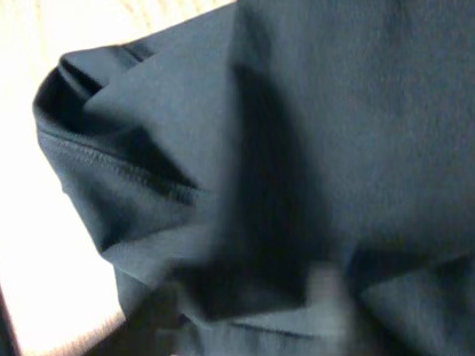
the black cloth located at [408, 96] lateral offset (m; use signs: + is right) = 0.041
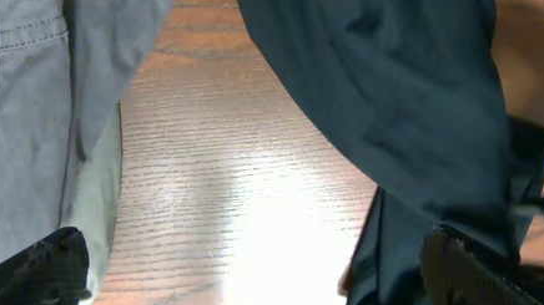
the black trousers located at [378, 41] lateral offset (m; use signs: + is right) = 0.088
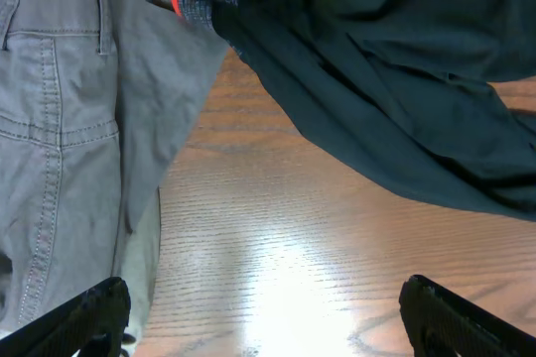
the black trousers located at [413, 109] lateral offset (m; count right as positive) = 0.134
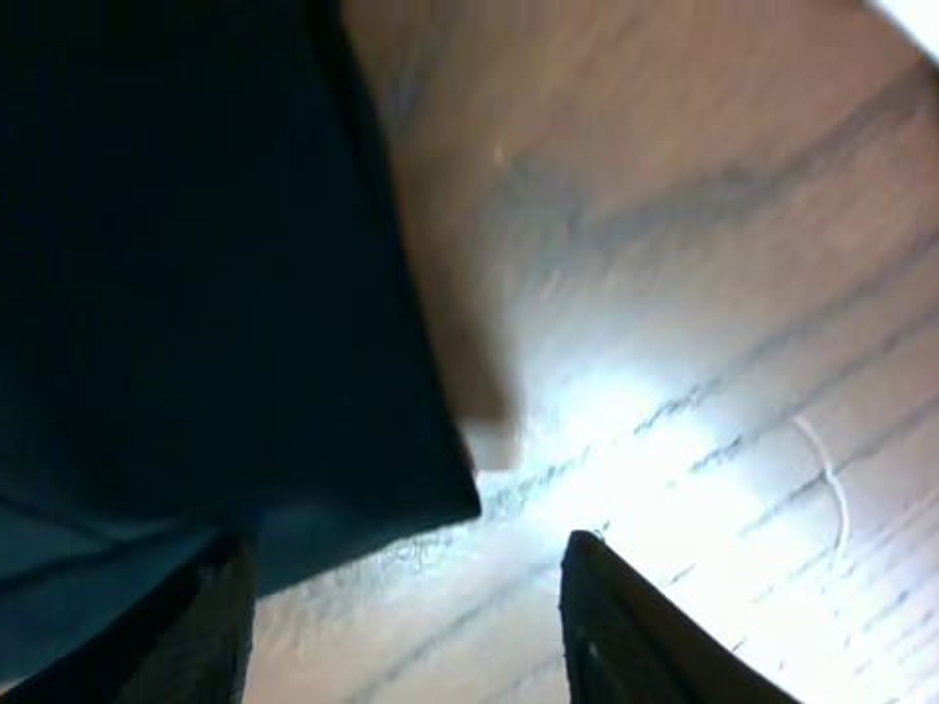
the black leg hem located at [83, 294] lateral offset (m; count right as positive) = -0.051
